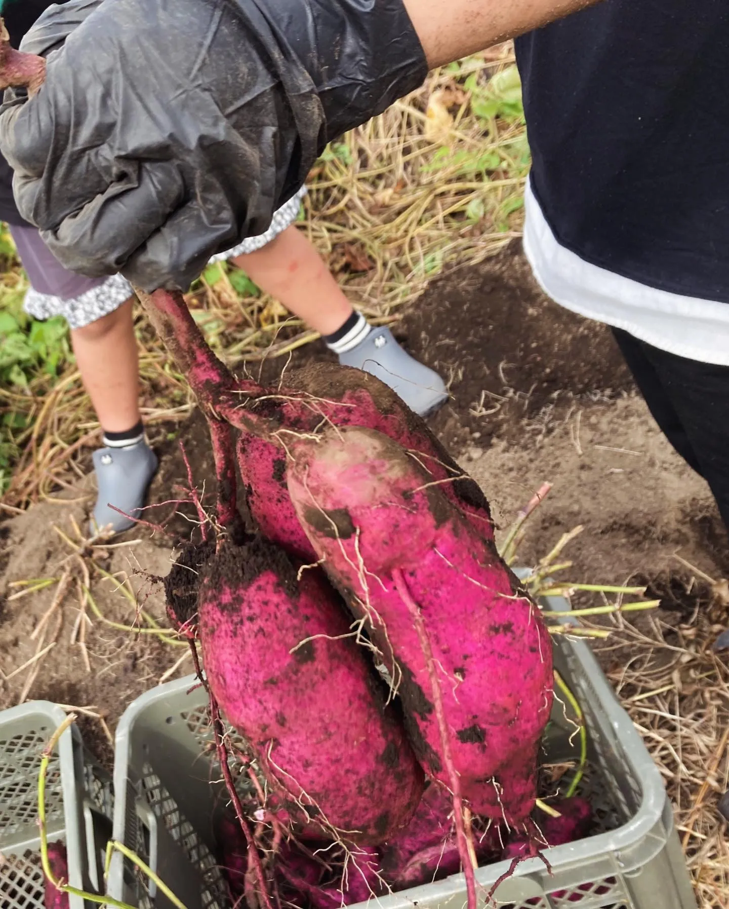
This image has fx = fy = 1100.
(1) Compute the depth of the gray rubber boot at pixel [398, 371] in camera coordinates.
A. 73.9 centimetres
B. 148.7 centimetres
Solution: B
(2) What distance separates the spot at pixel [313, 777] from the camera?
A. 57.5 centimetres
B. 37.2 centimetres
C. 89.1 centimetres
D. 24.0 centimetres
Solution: C
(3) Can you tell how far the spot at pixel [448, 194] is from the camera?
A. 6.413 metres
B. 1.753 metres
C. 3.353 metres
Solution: B
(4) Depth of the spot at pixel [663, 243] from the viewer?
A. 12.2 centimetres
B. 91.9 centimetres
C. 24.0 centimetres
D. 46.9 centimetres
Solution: B
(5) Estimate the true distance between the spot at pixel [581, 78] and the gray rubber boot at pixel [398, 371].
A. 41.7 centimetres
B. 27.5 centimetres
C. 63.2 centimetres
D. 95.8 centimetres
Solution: C
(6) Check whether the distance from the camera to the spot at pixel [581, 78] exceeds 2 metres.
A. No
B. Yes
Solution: A
